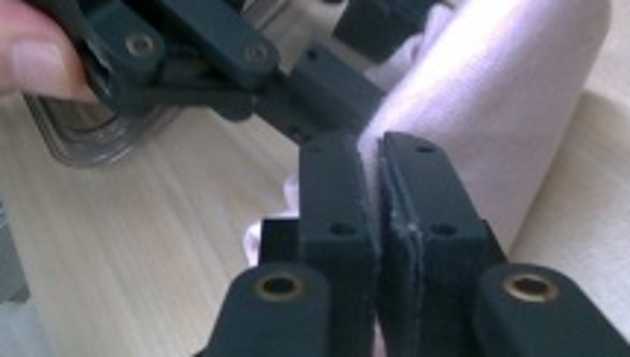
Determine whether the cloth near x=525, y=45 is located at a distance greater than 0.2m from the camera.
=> No.
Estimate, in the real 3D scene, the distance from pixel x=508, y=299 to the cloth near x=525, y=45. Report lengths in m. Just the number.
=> 0.047
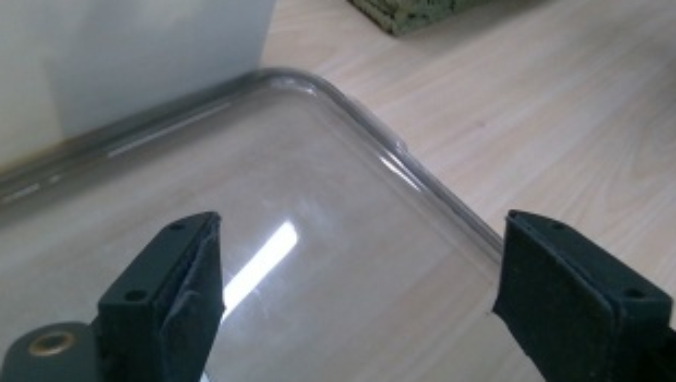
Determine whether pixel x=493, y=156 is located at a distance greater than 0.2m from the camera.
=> Yes.
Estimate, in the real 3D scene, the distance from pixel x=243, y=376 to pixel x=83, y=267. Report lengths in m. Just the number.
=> 0.068
